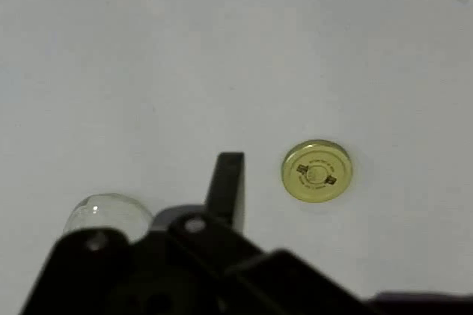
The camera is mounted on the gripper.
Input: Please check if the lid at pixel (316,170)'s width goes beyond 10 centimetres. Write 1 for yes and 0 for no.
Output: 0
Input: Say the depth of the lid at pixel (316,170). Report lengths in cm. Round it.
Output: The distance between the lens and the lid at pixel (316,170) is 52 centimetres.
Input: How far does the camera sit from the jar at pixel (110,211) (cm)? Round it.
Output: From the viewpoint of this photo, the jar at pixel (110,211) is 52 centimetres away.
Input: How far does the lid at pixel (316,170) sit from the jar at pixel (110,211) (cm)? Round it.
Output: A string stretched from the jar at pixel (110,211) to the lid at pixel (316,170) would measure 20 centimetres.
